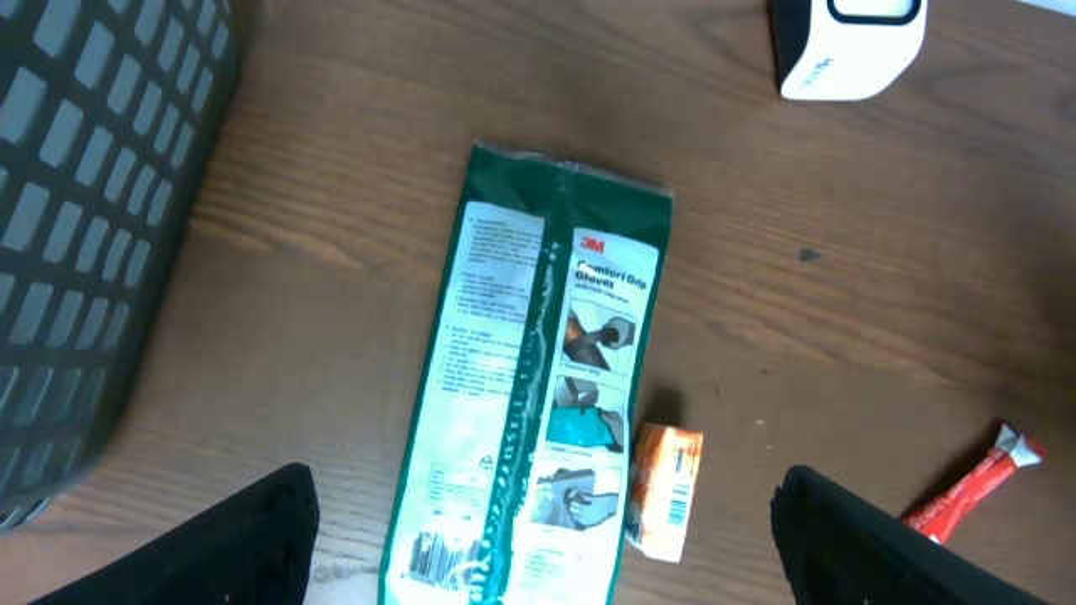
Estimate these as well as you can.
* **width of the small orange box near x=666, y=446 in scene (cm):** 4
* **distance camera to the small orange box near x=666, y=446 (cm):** 32
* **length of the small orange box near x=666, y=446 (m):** 0.08
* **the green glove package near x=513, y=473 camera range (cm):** 31
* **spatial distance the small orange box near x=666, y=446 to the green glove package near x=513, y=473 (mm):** 91
